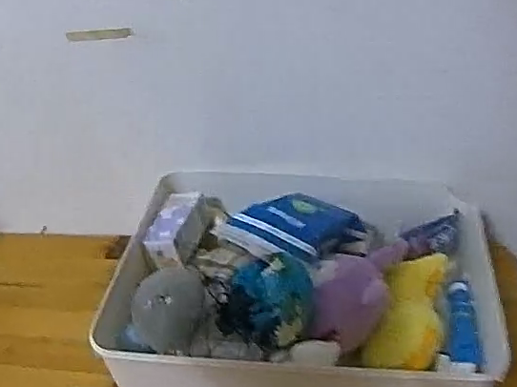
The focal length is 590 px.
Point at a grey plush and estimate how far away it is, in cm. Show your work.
Pixel: (168, 304)
Edges: (168, 269), (168, 353)
Apparent span = 353 - 269 = 84 px
Physical span: about 5.8 cm
Depth = focal length * physical span / apparent span = 590 * 5.8 / 84 = 40.7 cm
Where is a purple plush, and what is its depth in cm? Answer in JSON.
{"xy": [352, 304], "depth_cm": 38.0}
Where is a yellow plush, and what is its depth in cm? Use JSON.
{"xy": [414, 314], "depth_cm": 38.5}
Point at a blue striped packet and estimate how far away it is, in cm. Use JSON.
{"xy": [295, 226], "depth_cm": 42.2}
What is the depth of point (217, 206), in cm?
51.1
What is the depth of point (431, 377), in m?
0.341
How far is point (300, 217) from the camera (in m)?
0.434
